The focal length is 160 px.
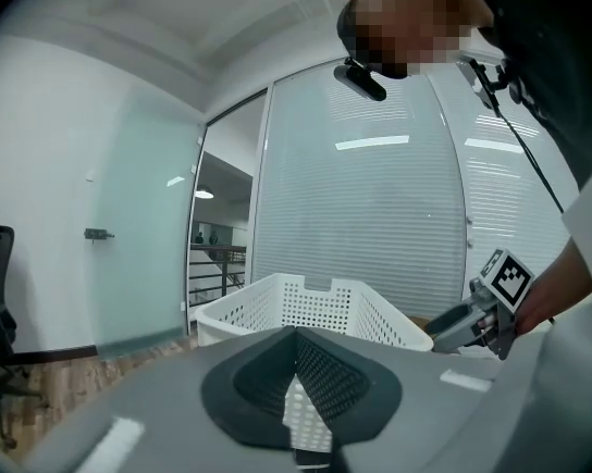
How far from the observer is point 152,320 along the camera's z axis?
3.690ft

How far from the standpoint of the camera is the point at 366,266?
71.5 cm

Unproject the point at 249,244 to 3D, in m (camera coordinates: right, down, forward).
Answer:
(-0.292, 0.046, 1.013)

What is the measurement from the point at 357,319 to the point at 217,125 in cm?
258.4

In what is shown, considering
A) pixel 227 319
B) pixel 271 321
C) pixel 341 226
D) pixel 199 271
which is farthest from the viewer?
pixel 199 271

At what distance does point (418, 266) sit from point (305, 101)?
1213 mm

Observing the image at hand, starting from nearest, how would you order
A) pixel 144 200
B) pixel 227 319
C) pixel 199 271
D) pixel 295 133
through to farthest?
pixel 227 319 < pixel 295 133 < pixel 144 200 < pixel 199 271

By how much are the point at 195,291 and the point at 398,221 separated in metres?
2.191

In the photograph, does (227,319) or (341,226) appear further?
(341,226)

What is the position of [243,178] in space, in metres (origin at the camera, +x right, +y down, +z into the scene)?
(-0.879, -0.978, 2.627)

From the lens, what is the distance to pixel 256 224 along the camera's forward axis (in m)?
1.022

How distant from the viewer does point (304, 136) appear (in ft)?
3.092

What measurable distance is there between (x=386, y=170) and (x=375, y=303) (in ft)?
2.276

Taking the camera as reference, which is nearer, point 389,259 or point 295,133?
point 389,259

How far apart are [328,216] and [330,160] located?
1.046 feet

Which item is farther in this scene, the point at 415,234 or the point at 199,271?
the point at 199,271

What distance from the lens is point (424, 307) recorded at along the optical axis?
57.0 centimetres

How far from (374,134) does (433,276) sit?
750 millimetres

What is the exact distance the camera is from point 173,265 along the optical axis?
1.365 metres

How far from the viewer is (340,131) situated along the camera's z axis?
0.841 m

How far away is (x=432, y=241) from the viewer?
1.944ft

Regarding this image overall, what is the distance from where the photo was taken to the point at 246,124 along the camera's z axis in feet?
7.314

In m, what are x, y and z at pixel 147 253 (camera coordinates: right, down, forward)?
(-1.315, 0.134, 1.151)
